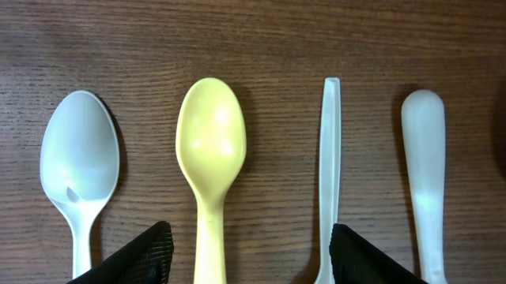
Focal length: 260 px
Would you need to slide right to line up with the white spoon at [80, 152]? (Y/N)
N
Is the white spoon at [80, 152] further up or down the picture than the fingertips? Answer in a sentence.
In the picture, the white spoon at [80, 152] appears further up.
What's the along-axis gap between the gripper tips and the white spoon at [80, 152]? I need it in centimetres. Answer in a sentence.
Moving straight along its axis, the tool tip reaches the level of the white spoon at [80, 152] after 3.7 cm.
